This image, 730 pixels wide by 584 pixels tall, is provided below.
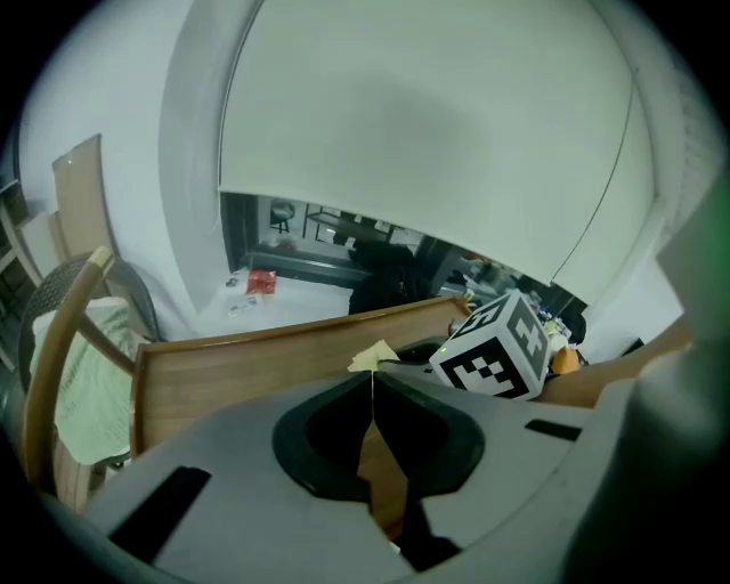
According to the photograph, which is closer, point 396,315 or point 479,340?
point 479,340

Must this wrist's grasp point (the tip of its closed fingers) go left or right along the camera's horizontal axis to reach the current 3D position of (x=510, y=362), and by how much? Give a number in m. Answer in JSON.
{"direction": "right", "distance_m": 0.085}

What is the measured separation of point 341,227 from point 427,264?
2.513 feet

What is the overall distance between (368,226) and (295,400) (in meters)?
1.464

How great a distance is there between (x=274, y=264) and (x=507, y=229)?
38.75 inches

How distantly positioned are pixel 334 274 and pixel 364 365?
58.5 centimetres

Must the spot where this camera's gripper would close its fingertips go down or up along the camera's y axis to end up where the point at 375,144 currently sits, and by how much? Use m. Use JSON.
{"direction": "up", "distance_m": 0.440}

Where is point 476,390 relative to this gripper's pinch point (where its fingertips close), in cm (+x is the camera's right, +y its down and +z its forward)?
(7.4, 2.4, -0.4)

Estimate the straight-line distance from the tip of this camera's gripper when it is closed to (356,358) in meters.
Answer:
0.139

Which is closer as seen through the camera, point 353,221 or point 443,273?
point 443,273

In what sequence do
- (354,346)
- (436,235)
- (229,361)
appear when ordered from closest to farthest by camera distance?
(229,361), (354,346), (436,235)

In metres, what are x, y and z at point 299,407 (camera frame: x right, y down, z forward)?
(-0.028, 0.050, 0.060)

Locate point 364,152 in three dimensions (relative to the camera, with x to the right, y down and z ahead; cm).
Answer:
(-0.9, -36.7, 39.3)

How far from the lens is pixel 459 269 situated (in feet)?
4.221

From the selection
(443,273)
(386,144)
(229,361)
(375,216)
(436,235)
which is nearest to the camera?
(229,361)

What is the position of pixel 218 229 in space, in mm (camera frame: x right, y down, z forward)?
(-517, -204, 470)

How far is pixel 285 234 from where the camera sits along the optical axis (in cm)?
101.8

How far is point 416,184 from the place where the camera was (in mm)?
456

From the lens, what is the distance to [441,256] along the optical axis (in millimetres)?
705

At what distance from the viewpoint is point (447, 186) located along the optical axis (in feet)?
1.513

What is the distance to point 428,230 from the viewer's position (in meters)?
0.554

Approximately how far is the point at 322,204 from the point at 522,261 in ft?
3.010

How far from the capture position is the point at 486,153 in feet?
1.273

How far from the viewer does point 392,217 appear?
51.8 centimetres

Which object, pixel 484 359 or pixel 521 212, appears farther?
pixel 521 212

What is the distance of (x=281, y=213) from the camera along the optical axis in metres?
1.146

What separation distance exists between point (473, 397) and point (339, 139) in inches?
21.65
